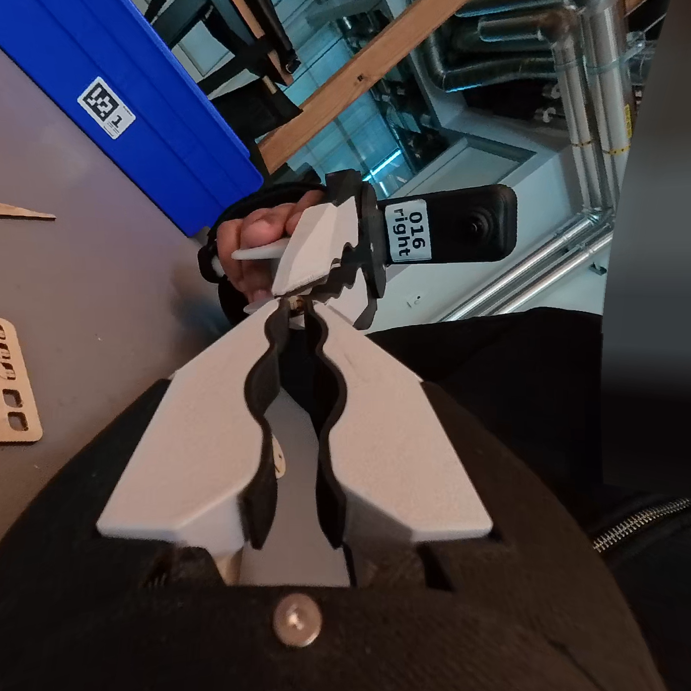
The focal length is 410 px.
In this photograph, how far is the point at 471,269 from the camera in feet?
10.957

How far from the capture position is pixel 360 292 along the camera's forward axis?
225 mm

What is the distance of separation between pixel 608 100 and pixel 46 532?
3.118 meters

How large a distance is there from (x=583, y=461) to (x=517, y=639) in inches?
10.90

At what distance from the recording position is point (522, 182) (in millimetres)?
3074

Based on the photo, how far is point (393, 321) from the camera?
3.439m

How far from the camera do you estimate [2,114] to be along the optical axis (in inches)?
9.44

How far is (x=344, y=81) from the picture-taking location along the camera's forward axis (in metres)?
2.535

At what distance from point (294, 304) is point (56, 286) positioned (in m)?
0.132

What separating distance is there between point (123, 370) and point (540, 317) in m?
0.362

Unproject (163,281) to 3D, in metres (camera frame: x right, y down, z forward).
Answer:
(-0.142, -0.050, 0.300)

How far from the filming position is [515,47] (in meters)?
2.853

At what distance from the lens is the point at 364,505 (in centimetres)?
6.9

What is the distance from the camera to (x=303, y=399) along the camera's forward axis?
0.395 m

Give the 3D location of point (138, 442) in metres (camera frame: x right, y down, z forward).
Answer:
(-0.041, 0.019, 0.075)

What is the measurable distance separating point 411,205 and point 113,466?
24.8cm

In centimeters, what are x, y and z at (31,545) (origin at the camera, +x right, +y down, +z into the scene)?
(-4.8, 3.0, 5.7)
